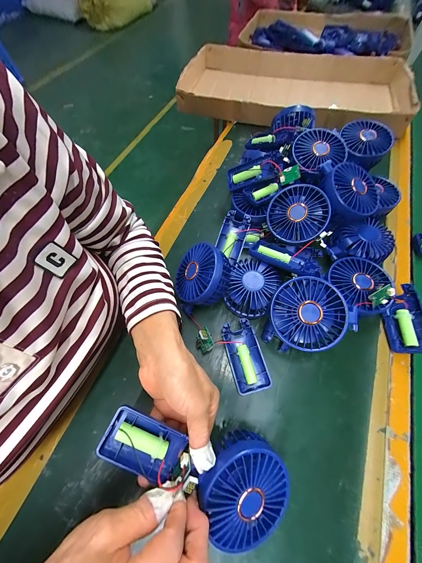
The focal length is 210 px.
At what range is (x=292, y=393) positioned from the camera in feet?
0.886

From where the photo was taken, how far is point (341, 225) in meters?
0.337

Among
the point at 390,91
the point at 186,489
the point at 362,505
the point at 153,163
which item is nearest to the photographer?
the point at 186,489

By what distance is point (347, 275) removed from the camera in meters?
0.301

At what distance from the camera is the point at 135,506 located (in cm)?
16.1

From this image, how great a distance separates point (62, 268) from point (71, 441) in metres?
0.223

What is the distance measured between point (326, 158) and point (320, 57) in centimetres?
56.1

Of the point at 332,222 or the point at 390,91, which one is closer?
the point at 332,222

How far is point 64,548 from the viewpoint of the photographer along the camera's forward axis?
0.142 meters

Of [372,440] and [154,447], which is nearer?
[154,447]

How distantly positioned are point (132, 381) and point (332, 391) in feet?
0.869

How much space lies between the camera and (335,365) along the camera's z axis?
28.2cm

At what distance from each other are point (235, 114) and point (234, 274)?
483 millimetres

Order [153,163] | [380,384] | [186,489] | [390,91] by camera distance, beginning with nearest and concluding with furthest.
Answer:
1. [186,489]
2. [380,384]
3. [390,91]
4. [153,163]

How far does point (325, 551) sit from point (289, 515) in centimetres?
4.1

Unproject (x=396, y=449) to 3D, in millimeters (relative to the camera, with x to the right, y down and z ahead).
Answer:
(214, 194, 242)

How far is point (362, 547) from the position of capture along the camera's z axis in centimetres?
20.7

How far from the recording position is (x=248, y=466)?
188 mm

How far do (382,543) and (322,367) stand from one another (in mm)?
165

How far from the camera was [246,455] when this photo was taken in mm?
189

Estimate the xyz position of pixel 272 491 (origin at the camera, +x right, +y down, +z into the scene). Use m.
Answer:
(0.057, 0.195, 0.194)

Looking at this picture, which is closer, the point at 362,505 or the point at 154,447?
the point at 154,447

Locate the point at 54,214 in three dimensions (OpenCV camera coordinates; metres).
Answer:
(-0.132, -0.056, 0.176)
